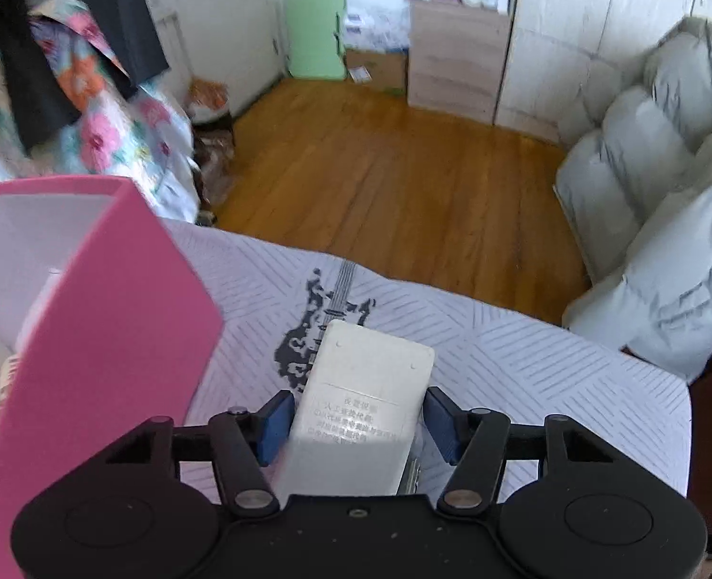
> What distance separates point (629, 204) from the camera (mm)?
511 millimeters
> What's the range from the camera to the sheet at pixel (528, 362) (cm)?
17.8 centimeters
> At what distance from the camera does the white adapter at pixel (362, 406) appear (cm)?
12.1 centimeters
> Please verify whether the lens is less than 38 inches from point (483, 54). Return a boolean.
false
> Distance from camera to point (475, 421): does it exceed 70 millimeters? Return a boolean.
true
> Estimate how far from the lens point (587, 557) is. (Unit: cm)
3.3 centimeters
